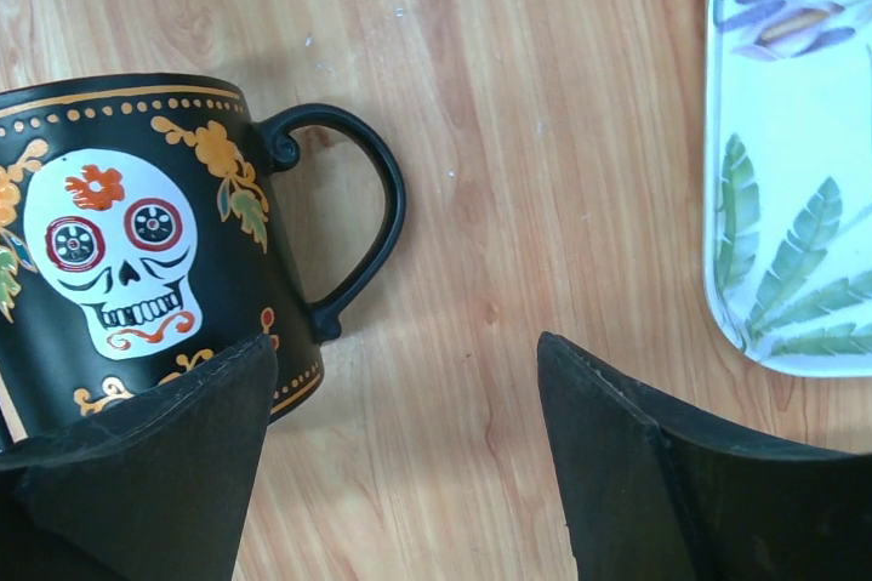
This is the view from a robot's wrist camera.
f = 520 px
If the mug is towed to the right on screen, is it being pulled toward the handle?
yes
Which side edge, left or right, could the mug reach with the shorter sideways trip?
left
If the image is split into two equal columns numbered 0 and 1 from the right, which holds the leaf-print tray seen at column 818, row 62, column 1 or column 0?
column 0
